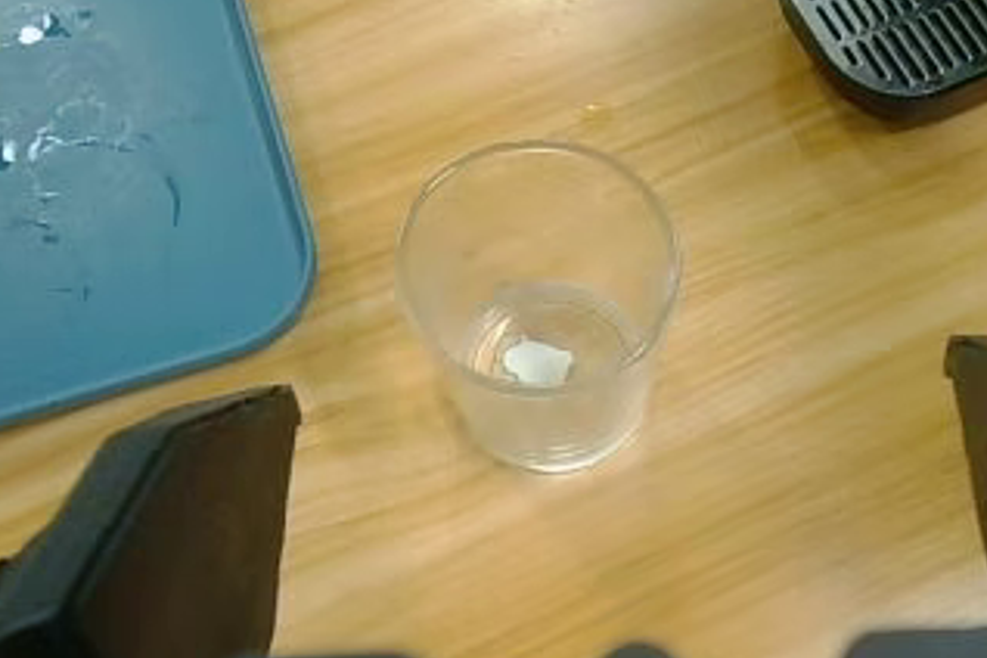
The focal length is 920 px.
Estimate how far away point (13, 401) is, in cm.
30.0
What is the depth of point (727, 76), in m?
0.35
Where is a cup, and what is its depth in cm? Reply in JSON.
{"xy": [544, 302], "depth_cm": 31.3}
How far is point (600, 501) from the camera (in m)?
0.30
